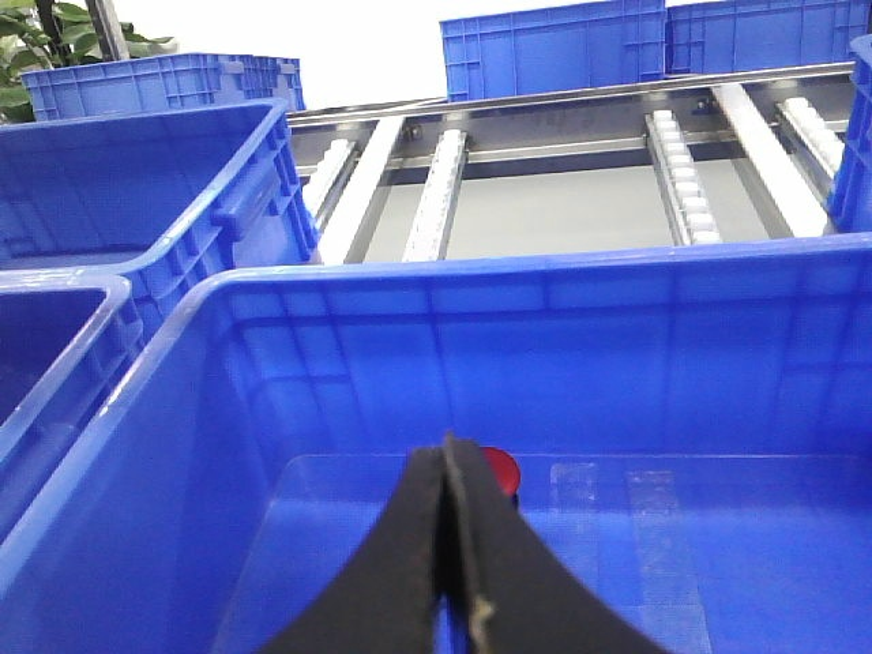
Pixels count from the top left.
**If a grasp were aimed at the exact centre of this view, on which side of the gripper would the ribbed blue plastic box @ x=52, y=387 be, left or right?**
left

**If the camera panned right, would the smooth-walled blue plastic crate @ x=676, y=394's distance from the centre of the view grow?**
no

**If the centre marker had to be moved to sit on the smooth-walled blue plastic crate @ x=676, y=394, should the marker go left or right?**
right

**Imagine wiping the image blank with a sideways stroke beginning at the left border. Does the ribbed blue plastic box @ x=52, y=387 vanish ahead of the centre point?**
yes

